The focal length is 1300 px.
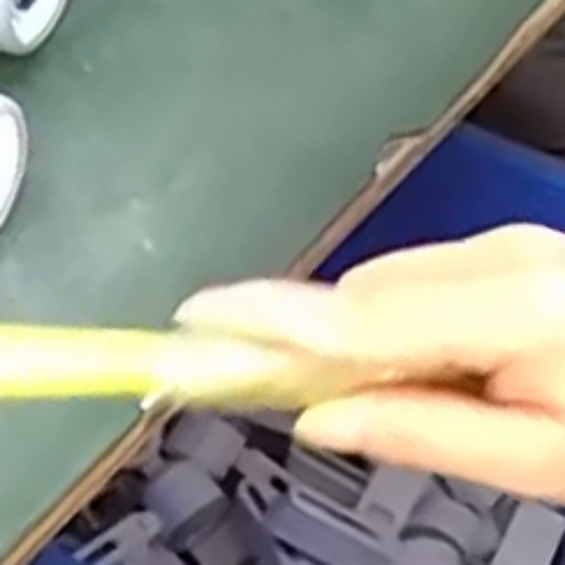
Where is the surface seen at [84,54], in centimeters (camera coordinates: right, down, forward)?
(-7.5, -8.6, 48.1)

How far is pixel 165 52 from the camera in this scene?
1.590ft

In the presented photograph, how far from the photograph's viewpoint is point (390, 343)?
31.1 cm

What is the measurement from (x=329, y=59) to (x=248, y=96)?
3.5 centimetres

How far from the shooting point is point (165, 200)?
0.45 metres

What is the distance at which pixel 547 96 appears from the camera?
1.00 metres

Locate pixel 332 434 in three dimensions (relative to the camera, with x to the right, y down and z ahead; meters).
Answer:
(0.012, 0.036, 0.322)

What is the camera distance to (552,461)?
307mm

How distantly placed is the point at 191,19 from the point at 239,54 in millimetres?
25

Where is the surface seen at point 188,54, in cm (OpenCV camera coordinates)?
(-3.5, -8.6, 48.4)

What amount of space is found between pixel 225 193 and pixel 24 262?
0.07 m

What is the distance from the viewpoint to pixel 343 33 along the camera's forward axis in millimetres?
492

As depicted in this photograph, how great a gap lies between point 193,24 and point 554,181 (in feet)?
1.50

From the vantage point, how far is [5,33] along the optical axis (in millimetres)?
452

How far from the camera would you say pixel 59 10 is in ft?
1.57

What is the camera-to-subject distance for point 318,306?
0.32 metres
